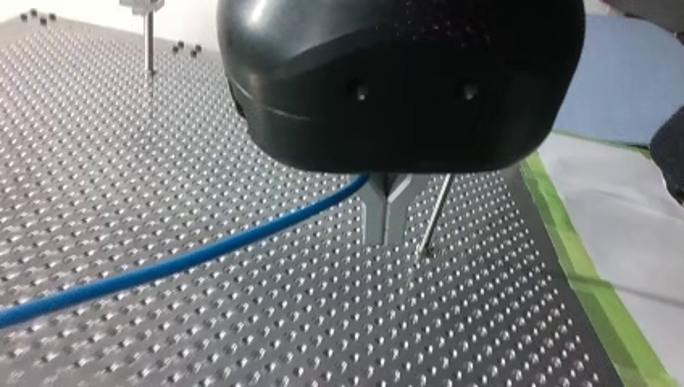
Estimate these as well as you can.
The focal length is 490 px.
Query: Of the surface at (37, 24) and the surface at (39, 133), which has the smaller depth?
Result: The surface at (39, 133)
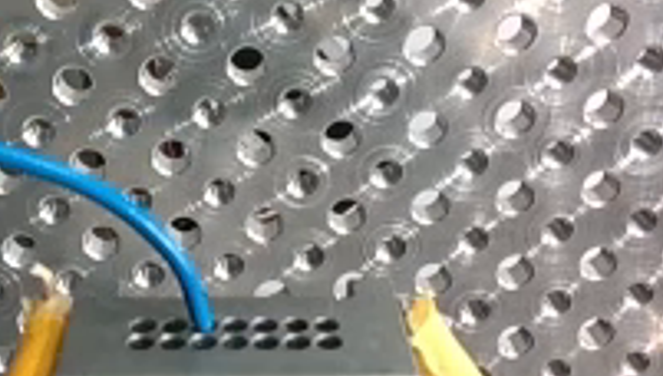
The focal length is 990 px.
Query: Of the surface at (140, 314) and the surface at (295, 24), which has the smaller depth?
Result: The surface at (140, 314)
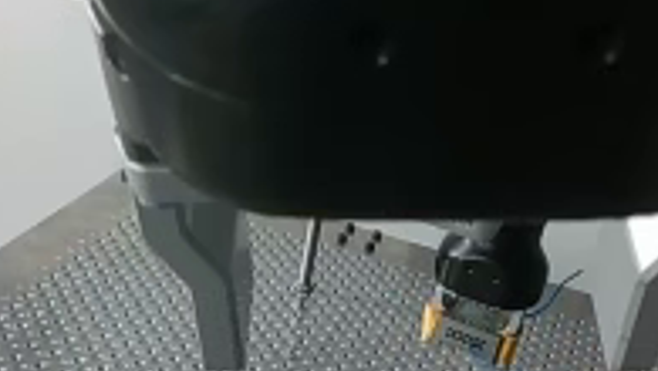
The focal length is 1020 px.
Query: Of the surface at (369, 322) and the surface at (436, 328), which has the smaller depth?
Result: The surface at (436, 328)
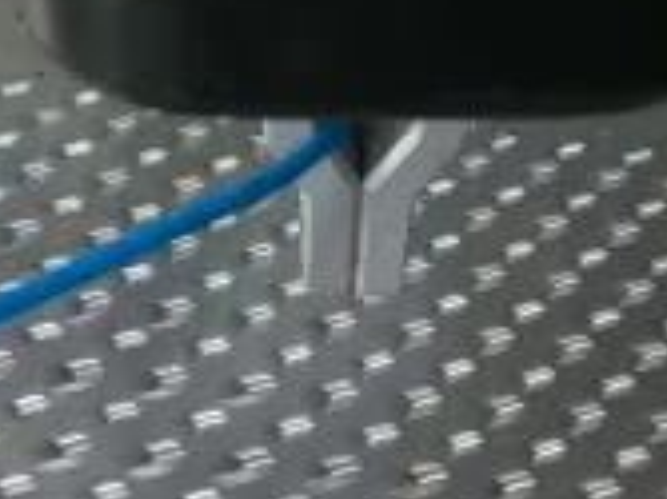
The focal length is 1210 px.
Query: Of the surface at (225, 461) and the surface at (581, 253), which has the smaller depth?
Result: The surface at (225, 461)
